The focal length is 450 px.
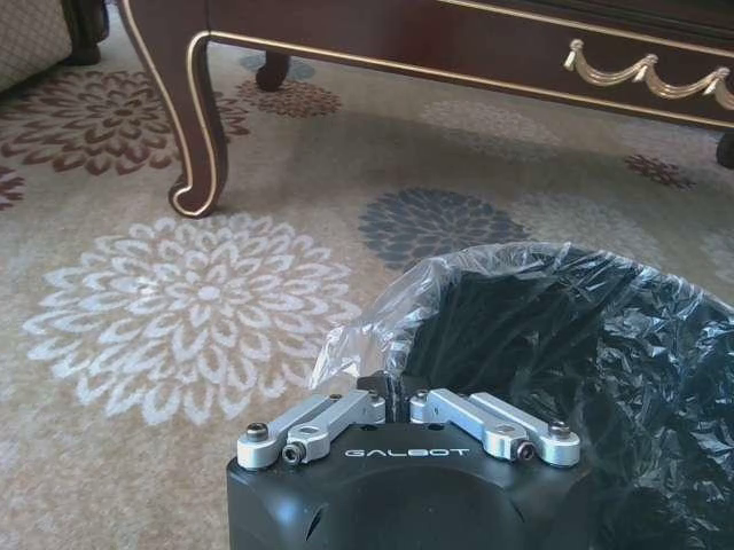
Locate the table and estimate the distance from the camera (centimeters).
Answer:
[482,47], 62.2 centimeters

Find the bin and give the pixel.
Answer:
(596, 345)

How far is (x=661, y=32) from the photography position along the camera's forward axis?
60.5cm

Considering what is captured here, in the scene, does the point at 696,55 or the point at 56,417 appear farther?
the point at 696,55

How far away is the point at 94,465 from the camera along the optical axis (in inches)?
18.27

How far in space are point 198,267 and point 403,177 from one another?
0.54 m

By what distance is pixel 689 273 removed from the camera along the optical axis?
94.0 cm

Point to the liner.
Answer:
(379, 322)

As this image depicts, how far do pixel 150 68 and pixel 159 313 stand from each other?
13.95 inches

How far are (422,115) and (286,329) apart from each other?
97.4 centimetres

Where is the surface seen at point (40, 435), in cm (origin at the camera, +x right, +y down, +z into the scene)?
(-35.1, 16.6, 47.8)

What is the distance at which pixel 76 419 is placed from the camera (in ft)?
1.63

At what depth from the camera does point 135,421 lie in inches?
19.97

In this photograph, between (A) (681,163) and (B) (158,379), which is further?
(A) (681,163)

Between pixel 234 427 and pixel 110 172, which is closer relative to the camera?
pixel 234 427

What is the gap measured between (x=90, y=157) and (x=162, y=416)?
25.34 inches

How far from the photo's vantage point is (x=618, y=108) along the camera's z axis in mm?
679

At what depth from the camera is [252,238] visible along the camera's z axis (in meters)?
0.79

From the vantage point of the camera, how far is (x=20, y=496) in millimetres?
432

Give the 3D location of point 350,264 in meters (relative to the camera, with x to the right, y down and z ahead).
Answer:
(-0.033, -0.029, 0.782)
